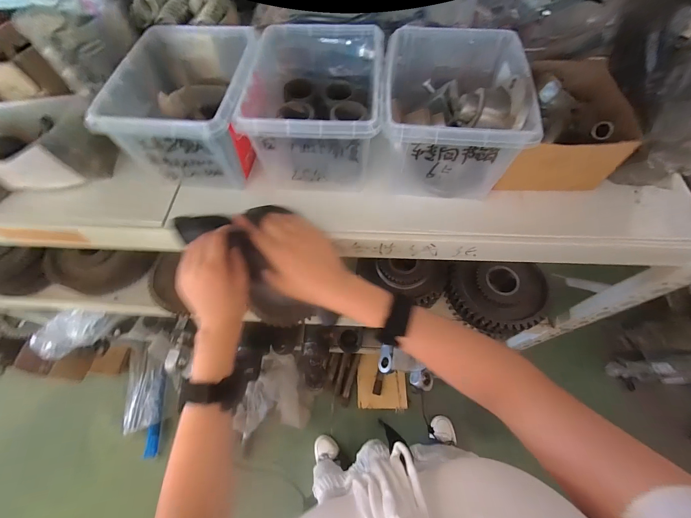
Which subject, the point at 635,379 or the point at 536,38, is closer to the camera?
the point at 536,38

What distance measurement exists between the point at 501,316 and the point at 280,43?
2.032 ft

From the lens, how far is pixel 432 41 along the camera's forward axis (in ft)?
1.355

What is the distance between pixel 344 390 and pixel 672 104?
4.073 feet

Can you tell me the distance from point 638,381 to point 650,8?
55.59 inches

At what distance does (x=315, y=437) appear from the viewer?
120.6cm

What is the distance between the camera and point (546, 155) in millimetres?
377

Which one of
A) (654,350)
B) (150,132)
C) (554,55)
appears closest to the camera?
(150,132)

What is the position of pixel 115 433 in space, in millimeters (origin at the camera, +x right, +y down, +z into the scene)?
(-1004, 763, 1350)

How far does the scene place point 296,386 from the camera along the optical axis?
1.249 m

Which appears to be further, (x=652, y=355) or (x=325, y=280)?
(x=652, y=355)

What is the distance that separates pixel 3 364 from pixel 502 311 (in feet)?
5.497

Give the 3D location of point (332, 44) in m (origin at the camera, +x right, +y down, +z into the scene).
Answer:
(-0.019, -0.311, 0.448)

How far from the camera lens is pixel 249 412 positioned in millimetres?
1218

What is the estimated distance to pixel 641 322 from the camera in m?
1.208

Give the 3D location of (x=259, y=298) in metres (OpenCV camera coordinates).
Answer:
(-0.194, 0.089, 0.702)

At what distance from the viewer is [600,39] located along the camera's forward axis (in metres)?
0.427

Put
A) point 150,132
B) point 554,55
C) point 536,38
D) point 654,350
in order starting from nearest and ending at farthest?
point 150,132
point 554,55
point 536,38
point 654,350

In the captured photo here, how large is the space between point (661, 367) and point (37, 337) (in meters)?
2.068

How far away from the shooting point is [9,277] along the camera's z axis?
0.709 metres

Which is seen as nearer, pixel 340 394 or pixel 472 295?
pixel 472 295

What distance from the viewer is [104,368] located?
130.4 cm

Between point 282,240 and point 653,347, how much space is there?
1.536m
